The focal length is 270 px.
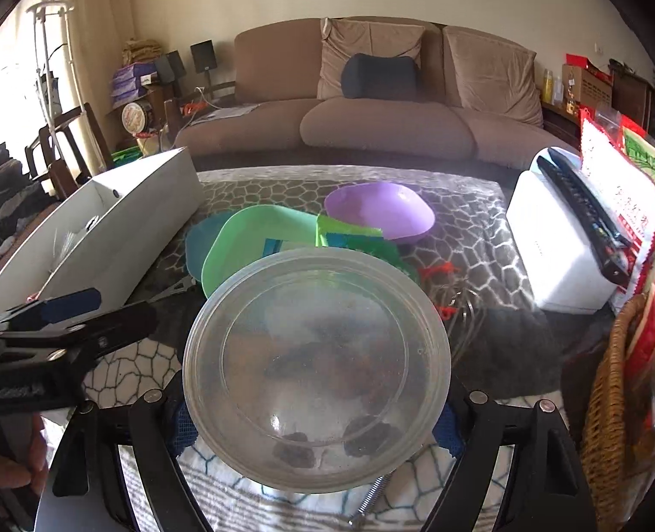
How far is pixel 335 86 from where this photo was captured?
1076 millimetres

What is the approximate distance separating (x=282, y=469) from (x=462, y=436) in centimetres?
5.8

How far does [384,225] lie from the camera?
1.083 ft

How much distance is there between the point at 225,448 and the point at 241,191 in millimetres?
425

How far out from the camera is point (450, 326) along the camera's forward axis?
0.217 meters

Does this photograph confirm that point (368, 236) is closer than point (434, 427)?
No

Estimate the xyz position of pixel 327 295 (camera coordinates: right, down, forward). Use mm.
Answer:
(0, 11, 95)

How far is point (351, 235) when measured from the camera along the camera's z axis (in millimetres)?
251

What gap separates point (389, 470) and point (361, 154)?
3.090ft

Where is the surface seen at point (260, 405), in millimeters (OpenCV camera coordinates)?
(-23, 49, 81)

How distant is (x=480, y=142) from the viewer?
0.758 metres

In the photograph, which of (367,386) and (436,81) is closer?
(367,386)

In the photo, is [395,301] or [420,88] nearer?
[395,301]

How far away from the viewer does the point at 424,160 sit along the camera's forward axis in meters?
0.839

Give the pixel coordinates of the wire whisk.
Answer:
(463, 314)

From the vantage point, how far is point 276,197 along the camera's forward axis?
0.403 metres

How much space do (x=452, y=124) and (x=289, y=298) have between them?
0.993 meters

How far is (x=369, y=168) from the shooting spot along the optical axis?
1.497 ft

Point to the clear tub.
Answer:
[316, 366]
